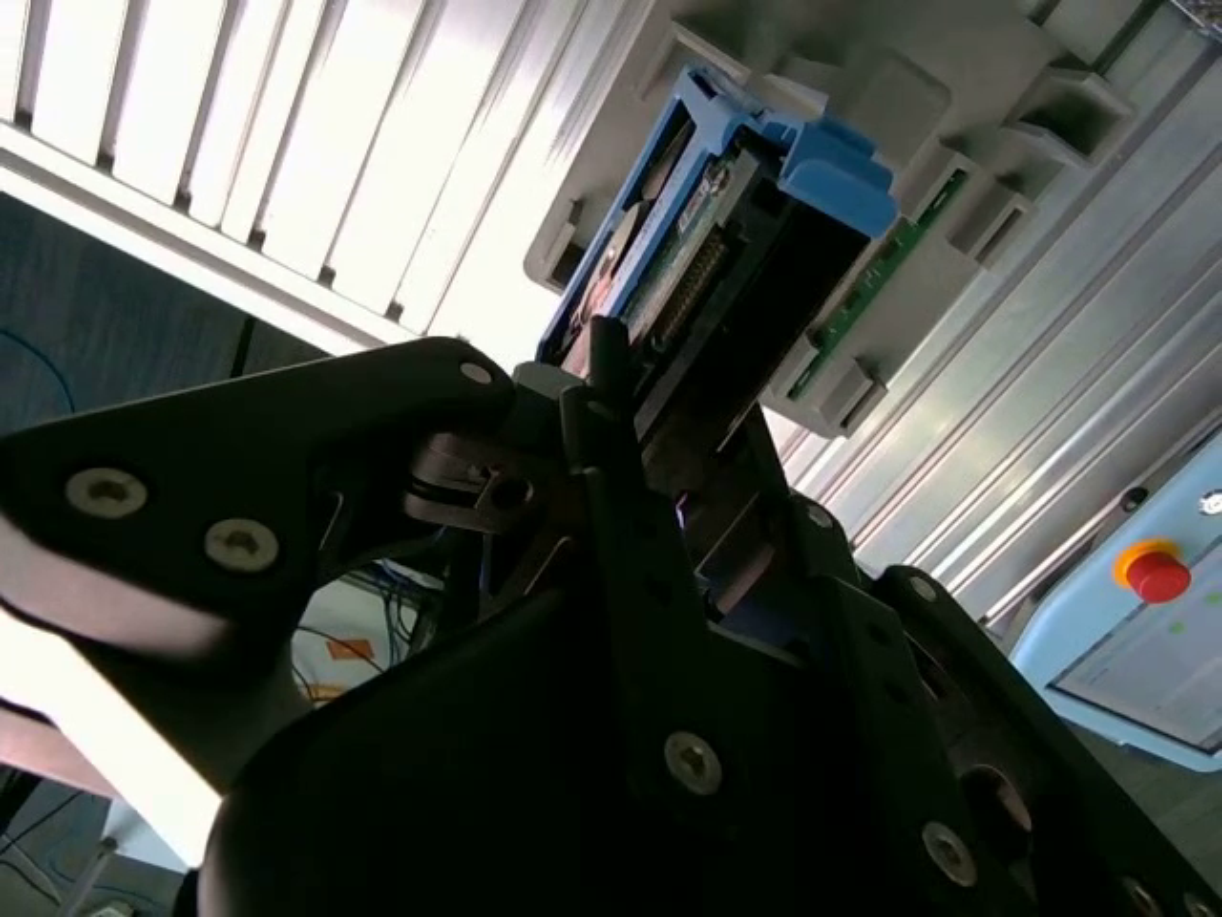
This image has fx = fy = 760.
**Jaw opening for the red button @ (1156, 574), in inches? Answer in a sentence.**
The true width of the red button @ (1156, 574) is 1.1 in.

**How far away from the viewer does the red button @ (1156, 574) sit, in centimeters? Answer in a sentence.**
The depth of the red button @ (1156, 574) is 42.0 cm.

